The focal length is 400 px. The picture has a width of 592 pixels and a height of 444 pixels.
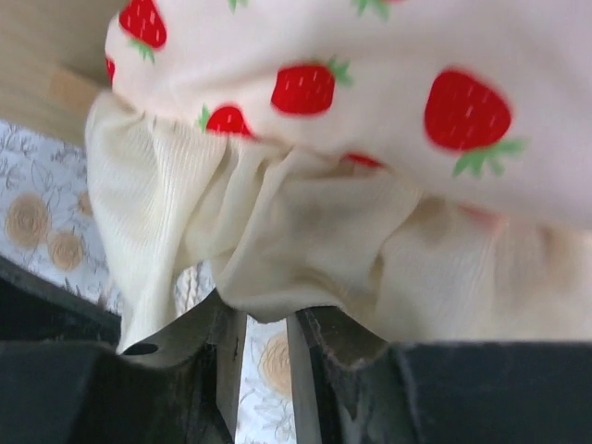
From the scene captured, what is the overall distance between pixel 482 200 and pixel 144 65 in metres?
0.096

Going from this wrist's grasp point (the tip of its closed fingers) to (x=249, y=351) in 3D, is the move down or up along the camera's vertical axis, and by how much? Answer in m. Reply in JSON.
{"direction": "down", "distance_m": 0.059}

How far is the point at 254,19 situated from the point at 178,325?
0.235ft

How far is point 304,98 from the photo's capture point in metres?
0.100

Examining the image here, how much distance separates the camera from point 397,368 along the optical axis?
3.5 cm

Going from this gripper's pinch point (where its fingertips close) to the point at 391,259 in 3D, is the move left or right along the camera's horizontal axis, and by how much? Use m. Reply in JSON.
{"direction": "right", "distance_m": 0.037}

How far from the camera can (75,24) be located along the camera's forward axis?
118mm

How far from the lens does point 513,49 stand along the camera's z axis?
0.275 ft

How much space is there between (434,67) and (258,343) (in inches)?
7.60

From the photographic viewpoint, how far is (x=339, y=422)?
5.8cm

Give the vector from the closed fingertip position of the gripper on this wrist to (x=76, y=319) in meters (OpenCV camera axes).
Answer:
(-0.090, 0.025, 0.028)

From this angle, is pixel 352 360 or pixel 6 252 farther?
pixel 6 252

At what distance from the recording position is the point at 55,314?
17.0cm

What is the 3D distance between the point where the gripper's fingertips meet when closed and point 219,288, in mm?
41

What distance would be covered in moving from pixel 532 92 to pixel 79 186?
0.272 m

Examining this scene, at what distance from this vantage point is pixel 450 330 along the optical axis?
0.109m

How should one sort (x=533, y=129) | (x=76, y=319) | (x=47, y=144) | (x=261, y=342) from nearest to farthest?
(x=533, y=129) < (x=76, y=319) < (x=261, y=342) < (x=47, y=144)

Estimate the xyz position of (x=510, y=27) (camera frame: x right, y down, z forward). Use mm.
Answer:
(42, -38, 82)

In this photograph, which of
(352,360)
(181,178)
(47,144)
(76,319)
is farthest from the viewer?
(47,144)

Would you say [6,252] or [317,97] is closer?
[317,97]

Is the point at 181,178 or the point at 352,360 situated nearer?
the point at 352,360

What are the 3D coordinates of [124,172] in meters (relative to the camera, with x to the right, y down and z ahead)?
(-0.053, -0.015, 0.119)

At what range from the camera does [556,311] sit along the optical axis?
4.57 inches

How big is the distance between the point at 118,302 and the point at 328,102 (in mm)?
220

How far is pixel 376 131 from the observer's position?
0.330 feet

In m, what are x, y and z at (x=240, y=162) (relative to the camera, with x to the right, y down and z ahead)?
(-0.016, -0.017, 0.112)
